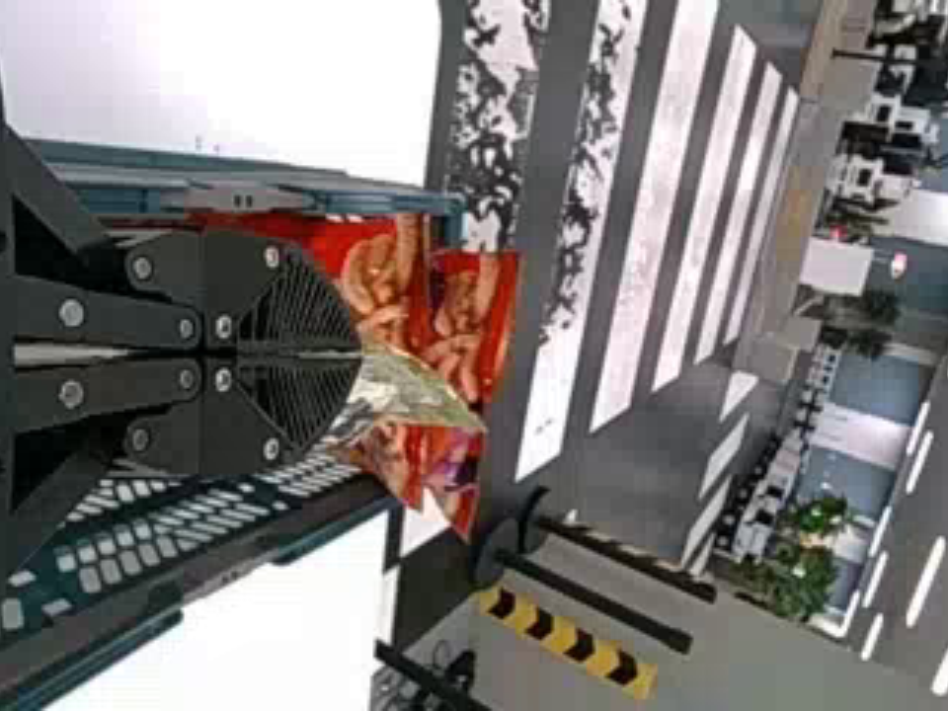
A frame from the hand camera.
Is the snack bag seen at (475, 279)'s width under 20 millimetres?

no

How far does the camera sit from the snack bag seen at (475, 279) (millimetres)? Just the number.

347

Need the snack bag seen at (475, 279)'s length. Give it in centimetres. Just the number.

7.9

